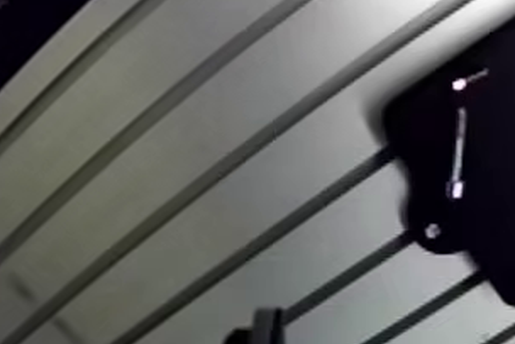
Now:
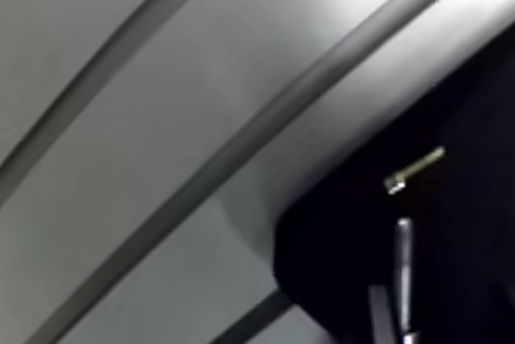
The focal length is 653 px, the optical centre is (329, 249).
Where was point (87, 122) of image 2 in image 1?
[281, 31]
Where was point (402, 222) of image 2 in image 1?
[460, 111]
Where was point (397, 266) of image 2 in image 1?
[456, 137]
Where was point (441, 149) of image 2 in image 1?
[486, 70]
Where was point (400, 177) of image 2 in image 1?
[462, 81]
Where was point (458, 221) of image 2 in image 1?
[492, 117]
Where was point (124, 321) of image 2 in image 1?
[276, 165]
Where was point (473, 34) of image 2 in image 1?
[507, 9]
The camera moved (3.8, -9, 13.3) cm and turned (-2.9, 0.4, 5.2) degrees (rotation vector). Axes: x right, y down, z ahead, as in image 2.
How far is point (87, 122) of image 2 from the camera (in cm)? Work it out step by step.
Same point in image 1: (281, 31)
Lens distortion: too large to triangulate
Estimated depth ≈ 19.4 cm
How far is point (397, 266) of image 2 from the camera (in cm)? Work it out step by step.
Same point in image 1: (456, 137)
Lens distortion: small
Without the rotation = (456, 137) rotated by (2.9, -0.4, -5.2) degrees = (440, 92)
Shift in y = 92 - 266 = -174 px
Pixels from centre = 92 - 249 = -157 px
Depth = (focal length * move down - pixels from centre * move ahead) / shift = (653 * (-9) - (-157) * 13.3) / (-174) = (-5877 - (-2088.1)) / (-174) = -3788.9 / (-174) = 21.8 cm
